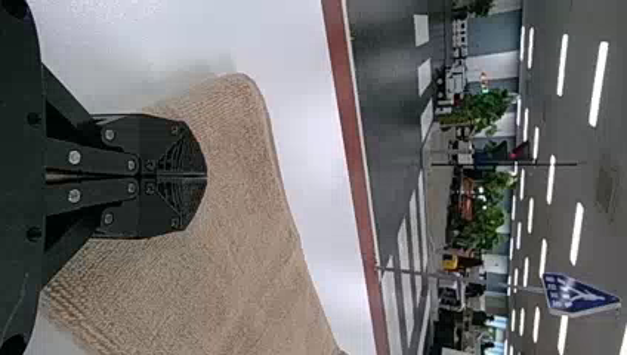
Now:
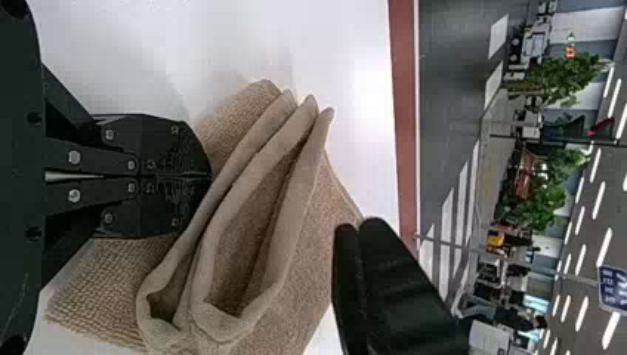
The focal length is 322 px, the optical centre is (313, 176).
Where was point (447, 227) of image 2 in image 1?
[404, 256]
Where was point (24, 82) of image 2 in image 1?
on the gripper
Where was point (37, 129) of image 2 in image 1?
on the gripper
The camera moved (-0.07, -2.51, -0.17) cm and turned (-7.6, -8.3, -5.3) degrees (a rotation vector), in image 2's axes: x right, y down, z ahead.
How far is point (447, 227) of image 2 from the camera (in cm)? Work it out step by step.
Same point in image 1: (404, 256)
Lens distortion: small
Corrected for the turn = (404, 256) rotated by (7.6, 8.3, 5.3) degrees = (448, 225)
Shift in y = 225 - 227 = -2 px, too small to triangulate
Estimated depth ~ 462.6 cm
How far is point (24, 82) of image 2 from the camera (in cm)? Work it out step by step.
Same point in image 1: it moves with the camera, so can't triangulate
Estimated depth ~ 10.1 cm
